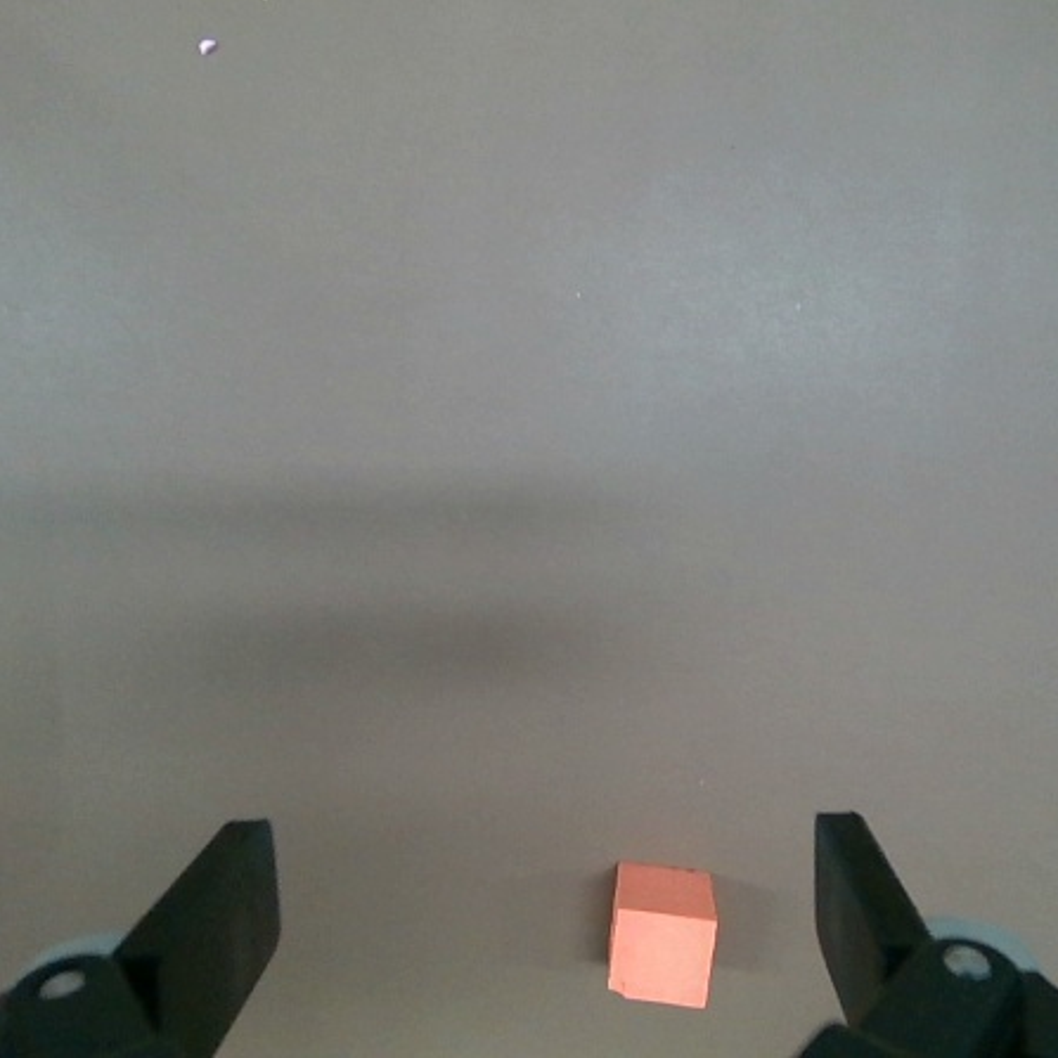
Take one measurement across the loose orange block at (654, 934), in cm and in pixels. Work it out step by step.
Actual size ~ 6.7 cm
Opposite edges: (608, 930), (716, 941)
Size in pixels = sqrt((716 - 608)**2 + (941 - 930)**2) = 109 px
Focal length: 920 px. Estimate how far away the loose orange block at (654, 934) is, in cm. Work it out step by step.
Distance from the camera = focal length * actual size / size in pixels = 920 * 6.7 / 109 = 56.6 cm
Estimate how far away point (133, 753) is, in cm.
60.9
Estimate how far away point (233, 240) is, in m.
0.57
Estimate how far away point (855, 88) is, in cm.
55.0
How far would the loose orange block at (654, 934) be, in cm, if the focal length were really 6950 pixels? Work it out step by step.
Distance from the camera = focal length * actual size / size in pixels = 6950 * 6.7 / 109 = 427.2 cm
